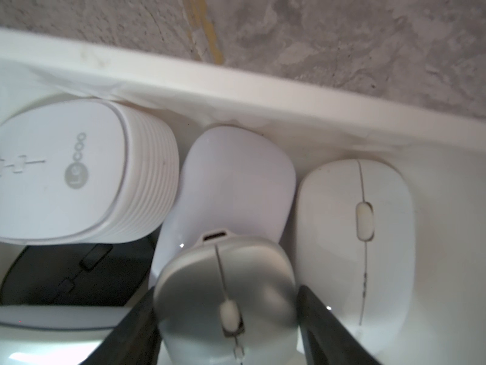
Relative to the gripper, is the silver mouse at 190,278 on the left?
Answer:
yes
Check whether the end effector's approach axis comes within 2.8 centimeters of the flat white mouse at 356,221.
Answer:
no
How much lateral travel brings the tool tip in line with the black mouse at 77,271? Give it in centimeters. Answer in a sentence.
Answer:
Compared with the fingertips, the black mouse at 77,271 sits off to the side by 7.6 centimeters to the left.
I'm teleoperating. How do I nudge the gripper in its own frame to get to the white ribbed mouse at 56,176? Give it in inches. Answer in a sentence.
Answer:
Measured from the fingertips in the gripper's own frame, the white ribbed mouse at 56,176 lies 2.6 inches to the left, 2.2 inches up and 0.2 inches forward.
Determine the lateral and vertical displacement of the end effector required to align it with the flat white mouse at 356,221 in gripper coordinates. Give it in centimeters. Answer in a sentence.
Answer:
Aligning the claw with the flat white mouse at 356,221 in the gripper's frame takes 5.5 centimeters to the right and 3.2 centimeters up.
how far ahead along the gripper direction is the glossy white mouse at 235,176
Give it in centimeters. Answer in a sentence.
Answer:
The glossy white mouse at 235,176 lies ahead of the gripper tips, along the gripper axis, by 2.0 centimeters.
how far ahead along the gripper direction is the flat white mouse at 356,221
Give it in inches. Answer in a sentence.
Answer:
In the gripper's forward direction, the gap from the tips to the flat white mouse at 356,221 measures 0.5 inches.
